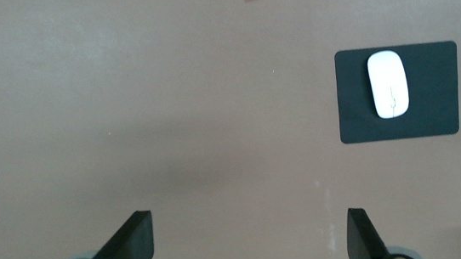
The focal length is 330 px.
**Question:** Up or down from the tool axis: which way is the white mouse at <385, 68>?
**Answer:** Up.

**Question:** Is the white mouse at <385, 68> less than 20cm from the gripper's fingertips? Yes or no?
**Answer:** No.

